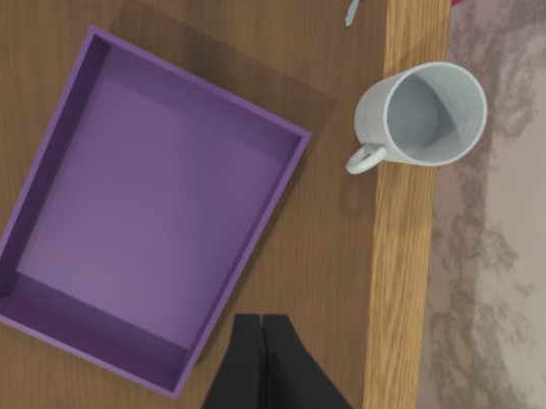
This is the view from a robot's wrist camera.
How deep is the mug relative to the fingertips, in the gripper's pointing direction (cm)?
27.6
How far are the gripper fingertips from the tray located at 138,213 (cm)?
30.0
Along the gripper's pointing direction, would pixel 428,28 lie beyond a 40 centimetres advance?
no
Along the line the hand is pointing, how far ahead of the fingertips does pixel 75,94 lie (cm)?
25.3
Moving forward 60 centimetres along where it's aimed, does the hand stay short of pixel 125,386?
no
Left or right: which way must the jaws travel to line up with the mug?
right
